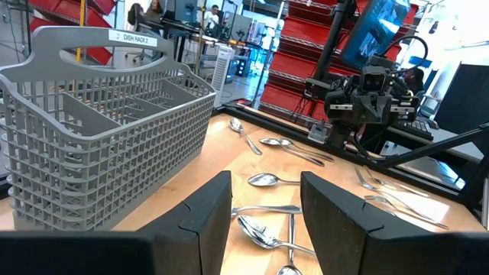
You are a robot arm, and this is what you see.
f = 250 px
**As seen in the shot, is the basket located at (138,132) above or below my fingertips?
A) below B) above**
B

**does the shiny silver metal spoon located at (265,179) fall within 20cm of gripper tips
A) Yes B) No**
B

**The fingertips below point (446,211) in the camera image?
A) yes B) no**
B

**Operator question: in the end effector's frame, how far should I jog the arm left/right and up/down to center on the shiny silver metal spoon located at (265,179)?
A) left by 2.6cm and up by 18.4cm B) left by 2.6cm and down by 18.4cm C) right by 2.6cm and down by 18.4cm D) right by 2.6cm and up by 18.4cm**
C

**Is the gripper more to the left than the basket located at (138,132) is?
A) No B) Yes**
A

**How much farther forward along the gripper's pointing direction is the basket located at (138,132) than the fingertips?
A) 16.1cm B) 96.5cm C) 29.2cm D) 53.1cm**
A

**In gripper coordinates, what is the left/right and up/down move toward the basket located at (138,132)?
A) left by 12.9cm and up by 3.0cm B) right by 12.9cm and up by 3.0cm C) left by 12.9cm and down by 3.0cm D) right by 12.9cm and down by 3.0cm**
C

